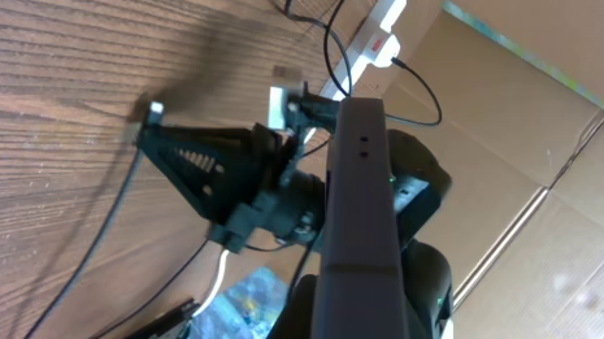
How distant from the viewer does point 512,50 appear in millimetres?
923

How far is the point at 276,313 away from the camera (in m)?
1.198

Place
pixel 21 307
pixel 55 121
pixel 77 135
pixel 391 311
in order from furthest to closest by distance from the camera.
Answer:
pixel 21 307 → pixel 77 135 → pixel 55 121 → pixel 391 311

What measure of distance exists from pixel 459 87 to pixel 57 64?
912 mm

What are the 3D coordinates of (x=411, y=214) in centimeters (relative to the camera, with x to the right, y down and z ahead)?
(8.5, 3.5, 32.5)

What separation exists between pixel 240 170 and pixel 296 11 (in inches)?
7.75

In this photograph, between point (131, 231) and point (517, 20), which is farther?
point (517, 20)

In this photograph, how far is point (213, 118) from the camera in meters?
0.425

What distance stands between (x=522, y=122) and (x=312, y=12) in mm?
704

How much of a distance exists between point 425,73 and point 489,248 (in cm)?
44.8

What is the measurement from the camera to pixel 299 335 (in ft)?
0.222

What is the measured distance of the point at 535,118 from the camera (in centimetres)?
93.1

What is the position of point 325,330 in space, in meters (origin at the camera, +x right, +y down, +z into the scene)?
(0.004, 0.024, 0.065)

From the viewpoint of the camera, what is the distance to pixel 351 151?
10.3cm

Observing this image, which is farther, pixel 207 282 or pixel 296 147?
pixel 207 282

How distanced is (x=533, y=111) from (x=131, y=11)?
0.927 m

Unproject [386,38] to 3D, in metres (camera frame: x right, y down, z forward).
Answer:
(0.120, -0.186, 0.582)

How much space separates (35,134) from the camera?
0.869ft

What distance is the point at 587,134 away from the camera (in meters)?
0.895

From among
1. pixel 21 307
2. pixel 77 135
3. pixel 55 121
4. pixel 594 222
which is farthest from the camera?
pixel 594 222

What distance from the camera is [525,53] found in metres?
0.897

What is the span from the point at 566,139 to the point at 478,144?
0.633 ft

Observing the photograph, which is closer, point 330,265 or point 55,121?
point 330,265
